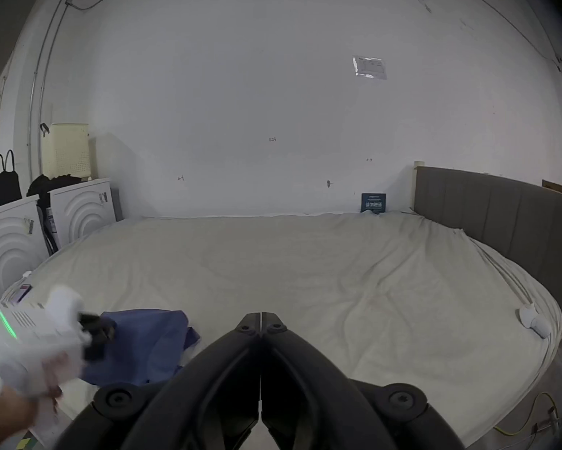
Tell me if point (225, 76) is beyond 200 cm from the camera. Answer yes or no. no
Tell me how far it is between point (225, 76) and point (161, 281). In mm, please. about 1283 mm
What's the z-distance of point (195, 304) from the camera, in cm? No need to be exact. about 44 cm
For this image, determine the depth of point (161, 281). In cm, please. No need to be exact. about 52 cm
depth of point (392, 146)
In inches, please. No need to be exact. about 47 in
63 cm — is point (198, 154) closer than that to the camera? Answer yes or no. no
